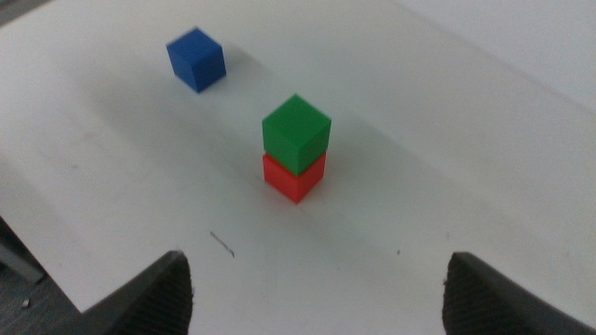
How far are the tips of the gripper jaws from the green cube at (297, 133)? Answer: It's 11.7 in.
